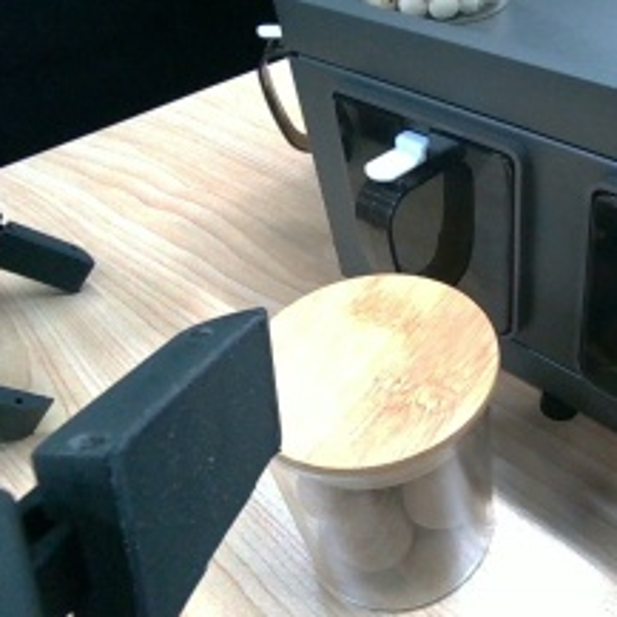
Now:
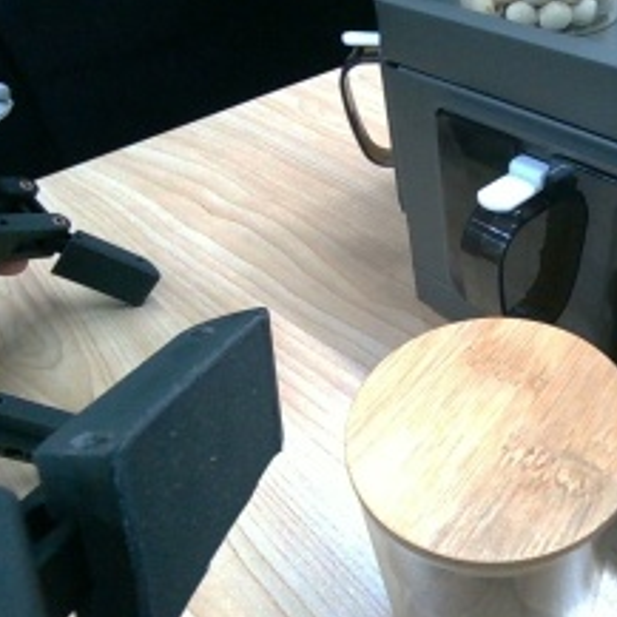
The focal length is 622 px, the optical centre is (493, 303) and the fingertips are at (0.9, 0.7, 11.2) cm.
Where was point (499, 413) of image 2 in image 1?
[374, 352]
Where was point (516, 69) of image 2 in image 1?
[398, 54]
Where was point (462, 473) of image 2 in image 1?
[338, 401]
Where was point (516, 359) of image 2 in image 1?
[394, 308]
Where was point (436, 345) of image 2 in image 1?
[325, 299]
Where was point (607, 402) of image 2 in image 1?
[469, 338]
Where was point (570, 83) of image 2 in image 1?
[442, 65]
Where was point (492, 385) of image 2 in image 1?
[371, 330]
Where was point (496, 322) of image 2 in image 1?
[380, 278]
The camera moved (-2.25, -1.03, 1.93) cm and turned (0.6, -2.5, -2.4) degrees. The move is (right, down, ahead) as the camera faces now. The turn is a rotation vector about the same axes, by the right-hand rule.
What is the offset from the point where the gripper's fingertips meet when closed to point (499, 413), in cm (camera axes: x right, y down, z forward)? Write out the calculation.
In image 1: (374, 352)
Lens distortion: small
Corrected for the turn = (374, 352) rotated by (-0.6, 2.5, 2.4) degrees = (400, 354)
Shift in x = 400 − 499 = -99 px
Pixels from centre = 400 − 493 = -93 px
Depth = (focal length × move right − pixels from centre × move ahead) / shift = (622 × (-2.25) − (-93) × 1.93) / (-99) = (-1399.5 − (-179.49)) / (-99) = -1220.01 / (-99) = 12.3 cm
Right of the camera = (x − centre x) × depth / focal length = (499 − 493) × 12.3 / 622 = 0.1 cm
Down from the camera = (y − centre y) × depth / focal length = (413 − 303) × 12.3 / 622 = 2.2 cm
From the fingertips = (right, down, depth) − fingertips = (0.1, 2.2, 12.3) − (0.9, 0.7, 11.2) = (-0.8, 1.5, 1.1) cm
Would the fingertips close on that exact spot? maybe
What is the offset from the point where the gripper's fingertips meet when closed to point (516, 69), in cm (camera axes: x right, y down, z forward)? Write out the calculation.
In image 1: (398, 54)
Lens distortion: small
Corrected for the turn = (398, 54) rotated by (-0.6, 2.5, 2.4) degrees = (436, 60)
Shift in x = 436 − 516 = -80 px
Pixels from centre = 436 − 493 = -57 px
Depth = (focal length × move right − pixels from centre × move ahead) / shift = (622 × (-2.25) − (-57) × 1.93) / (-80) = (-1399.5 − (-110.01)) / (-80) = -1289.49 / (-80) = 16.1 cm
Right of the camera = (x − centre x) × depth / focal length = (516 − 493) × 16.1 / 622 = 0.6 cm
Down from the camera = (y − centre y) × depth / focal length = (69 − 303) × 16.1 / 622 = -6.1 cm
From the fingertips = (right, down, depth) − fingertips = (0.6, -6.1, 16.1) − (0.9, 0.7, 11.2) = (-0.3, -6.8, 4.9) cm
Would the fingertips close on that exact spot? no
